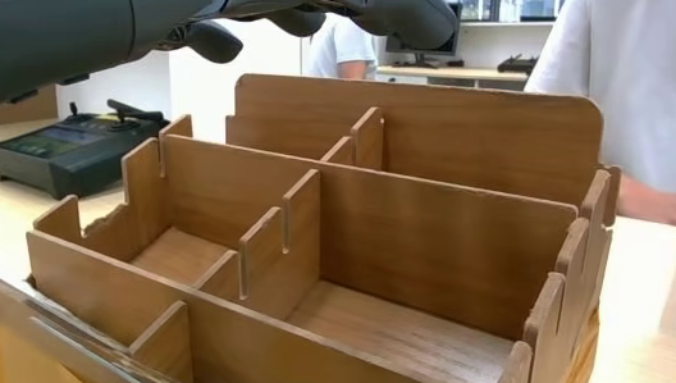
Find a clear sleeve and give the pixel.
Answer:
(133, 369)

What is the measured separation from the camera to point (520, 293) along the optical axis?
17.7 centimetres

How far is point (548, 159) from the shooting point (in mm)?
200

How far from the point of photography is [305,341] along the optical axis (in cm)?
13.5

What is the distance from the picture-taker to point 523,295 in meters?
0.177
